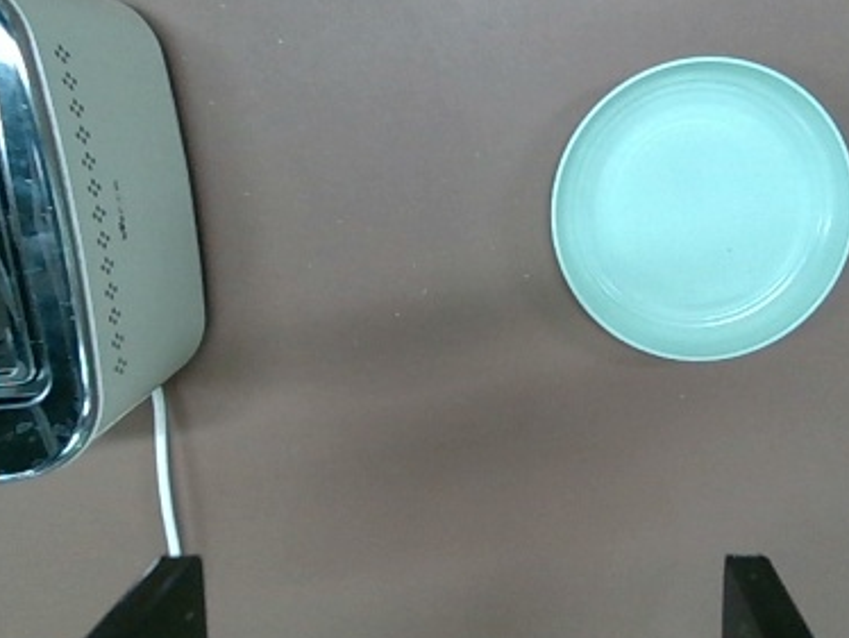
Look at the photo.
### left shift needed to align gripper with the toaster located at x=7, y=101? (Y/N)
Y

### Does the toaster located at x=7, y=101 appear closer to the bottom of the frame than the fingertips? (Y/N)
N

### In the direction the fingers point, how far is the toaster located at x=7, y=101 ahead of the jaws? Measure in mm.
~239 millimetres

